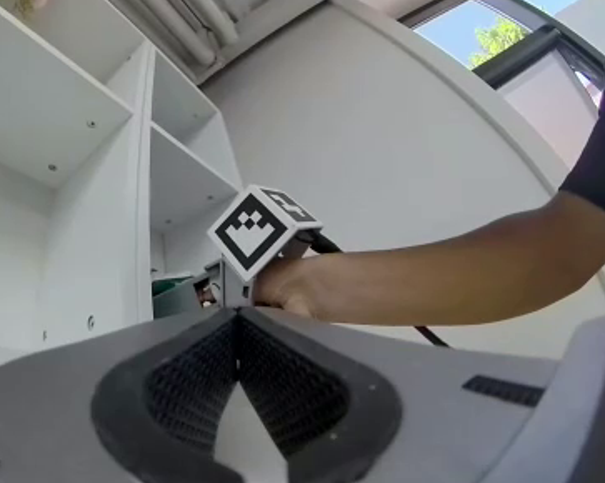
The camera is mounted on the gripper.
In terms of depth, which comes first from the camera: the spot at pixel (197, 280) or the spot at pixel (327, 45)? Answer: the spot at pixel (197, 280)
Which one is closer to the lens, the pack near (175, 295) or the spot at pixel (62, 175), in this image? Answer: the pack near (175, 295)
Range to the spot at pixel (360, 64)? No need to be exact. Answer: approx. 987 mm
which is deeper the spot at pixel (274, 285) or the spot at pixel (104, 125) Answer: the spot at pixel (104, 125)
